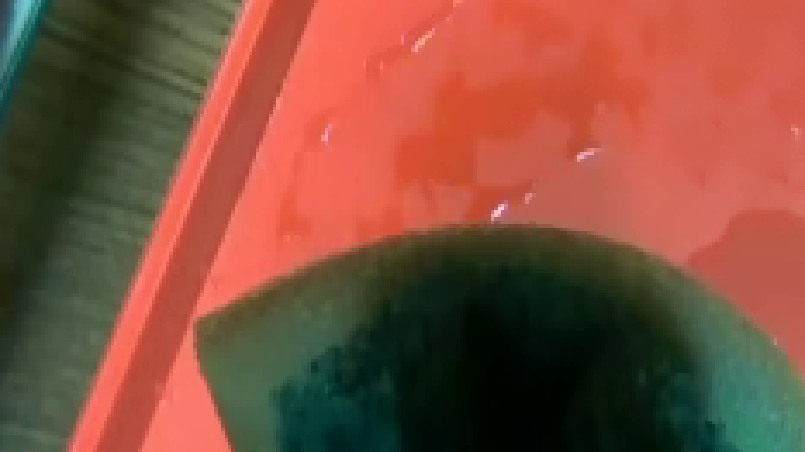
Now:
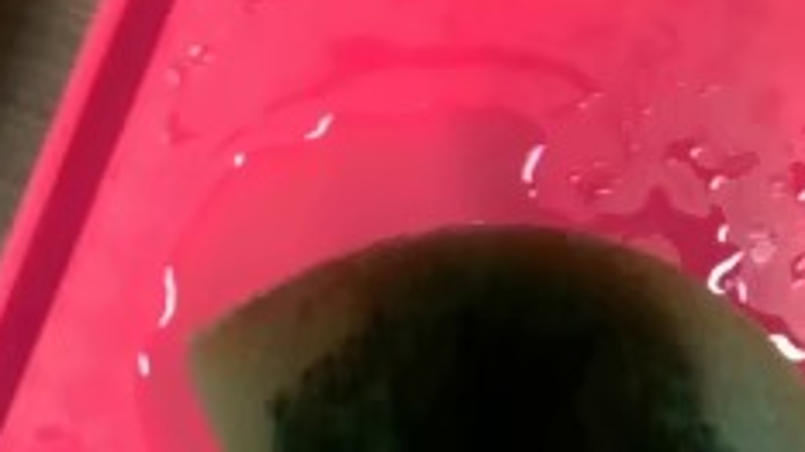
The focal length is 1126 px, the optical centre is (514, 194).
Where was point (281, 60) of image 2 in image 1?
[408, 130]
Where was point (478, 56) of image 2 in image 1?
[617, 121]
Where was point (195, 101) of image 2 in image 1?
[312, 183]
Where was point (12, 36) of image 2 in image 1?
[99, 111]
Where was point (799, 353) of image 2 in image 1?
out of view
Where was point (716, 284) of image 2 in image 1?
out of view
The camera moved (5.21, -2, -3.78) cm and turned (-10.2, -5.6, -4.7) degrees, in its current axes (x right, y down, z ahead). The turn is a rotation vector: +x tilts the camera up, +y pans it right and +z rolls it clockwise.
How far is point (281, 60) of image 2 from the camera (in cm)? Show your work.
Same point in image 1: (408, 130)
Lens distortion: small
Corrected for the turn = (408, 130) rotated by (10.2, 5.6, 4.7) degrees = (531, -79)
Shift in x = 531 - 281 = 250 px
Pixels from centre = 531 - 514 = 17 px
Depth = (focal length · move right - pixels from centre · move ahead) / shift = (1126 · 5.21 - 17 · (-3.78)) / 250 = (5866.46 - (-64.26)) / 250 = 5930.72 / 250 = 23.7 cm
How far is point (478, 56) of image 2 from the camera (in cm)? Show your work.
Same point in image 1: (617, 121)
Lens distortion: small
Corrected for the turn = (617, 121) rotated by (10.2, 5.6, 4.7) degrees = (748, -74)
Shift in x = 748 - 478 = 270 px
Pixels from centre = 748 - 514 = 234 px
Depth = (focal length · move right - pixels from centre · move ahead) / shift = (1126 · 5.21 - 234 · (-3.78)) / 270 = (5866.46 - (-884.52)) / 270 = 6750.98 / 270 = 25.0 cm
